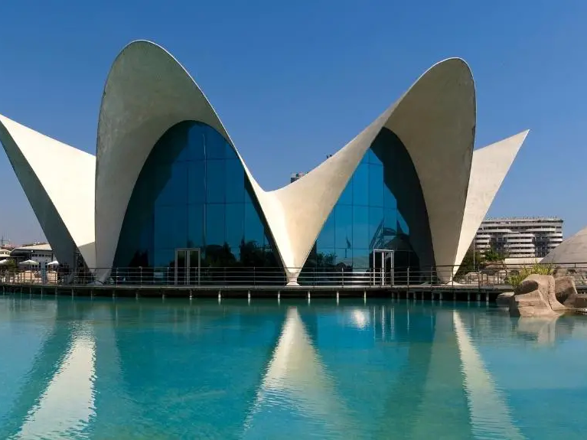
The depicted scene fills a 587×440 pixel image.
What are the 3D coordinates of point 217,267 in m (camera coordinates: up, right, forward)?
(-2.12, -3.38, 25.69)

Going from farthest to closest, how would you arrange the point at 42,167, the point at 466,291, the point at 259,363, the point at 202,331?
the point at 42,167
the point at 466,291
the point at 202,331
the point at 259,363

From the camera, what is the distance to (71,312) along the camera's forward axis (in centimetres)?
1778

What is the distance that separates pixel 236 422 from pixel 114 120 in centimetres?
2097

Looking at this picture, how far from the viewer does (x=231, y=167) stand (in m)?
25.8

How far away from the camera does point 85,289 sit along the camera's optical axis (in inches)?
1011

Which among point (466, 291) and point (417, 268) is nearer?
point (466, 291)

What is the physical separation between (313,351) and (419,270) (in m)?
18.3

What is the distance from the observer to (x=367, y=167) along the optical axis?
27109 millimetres

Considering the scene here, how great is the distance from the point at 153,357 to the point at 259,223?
52.3ft

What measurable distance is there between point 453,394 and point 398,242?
2090 cm

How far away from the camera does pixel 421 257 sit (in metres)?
28.4

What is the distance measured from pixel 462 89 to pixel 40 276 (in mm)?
25683

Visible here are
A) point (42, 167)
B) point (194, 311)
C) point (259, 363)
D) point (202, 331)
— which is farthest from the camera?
point (42, 167)

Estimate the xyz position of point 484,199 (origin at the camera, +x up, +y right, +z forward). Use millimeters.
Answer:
(1008, 9315, 28866)

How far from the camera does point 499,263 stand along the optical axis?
33686 millimetres

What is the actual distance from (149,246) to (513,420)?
22651mm

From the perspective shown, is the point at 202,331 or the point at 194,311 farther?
the point at 194,311

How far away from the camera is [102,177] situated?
2555 cm

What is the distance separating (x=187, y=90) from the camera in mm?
23396

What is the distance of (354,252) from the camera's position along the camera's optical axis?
26.5 metres

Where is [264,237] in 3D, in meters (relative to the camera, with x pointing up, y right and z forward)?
(-0.77, -1.28, 25.36)
